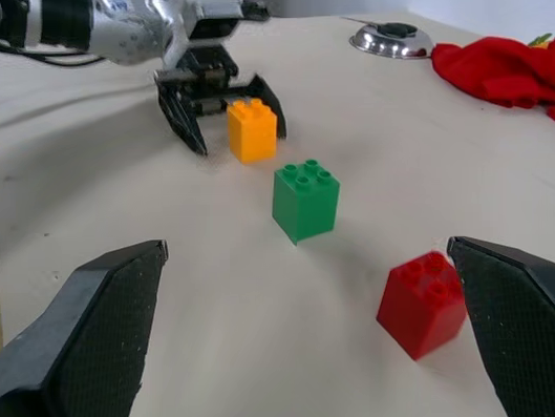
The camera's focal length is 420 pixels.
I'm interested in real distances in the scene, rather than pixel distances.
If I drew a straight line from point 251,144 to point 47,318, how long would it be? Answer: 28.3 centimeters
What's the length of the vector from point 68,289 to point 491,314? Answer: 8.0 centimeters
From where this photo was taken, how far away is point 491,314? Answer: 8.2 centimeters
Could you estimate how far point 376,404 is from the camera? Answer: 18.0 centimeters
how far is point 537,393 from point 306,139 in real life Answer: 32.9 centimeters
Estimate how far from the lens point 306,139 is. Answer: 38.2 centimeters
